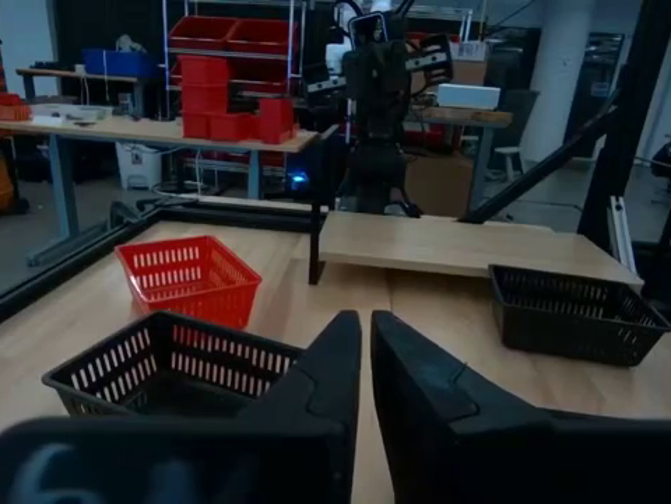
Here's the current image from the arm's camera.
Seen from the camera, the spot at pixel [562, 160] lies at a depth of 71 cm.
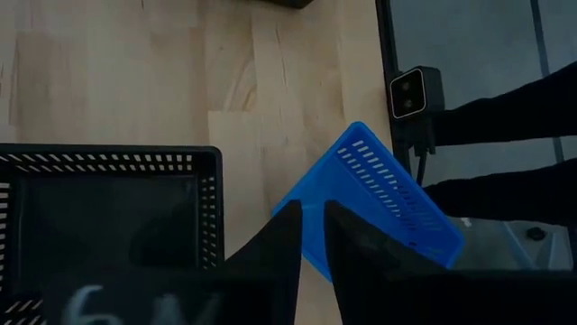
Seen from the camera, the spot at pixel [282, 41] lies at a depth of 30 cm.
